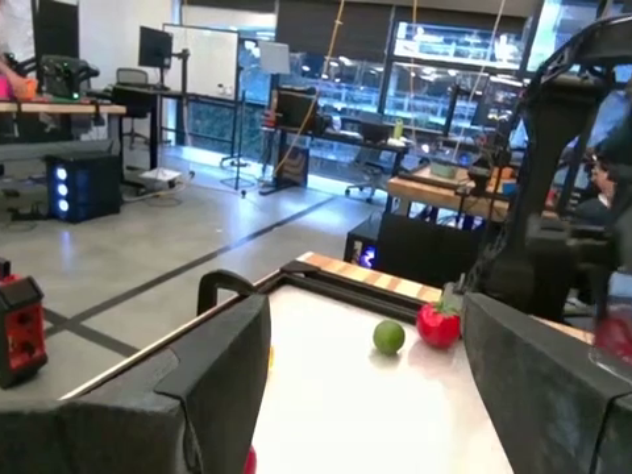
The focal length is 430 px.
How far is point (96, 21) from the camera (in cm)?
443.5
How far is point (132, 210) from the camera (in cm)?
370.8
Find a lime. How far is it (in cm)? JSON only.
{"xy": [389, 336], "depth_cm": 61.9}
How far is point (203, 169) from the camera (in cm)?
521.1
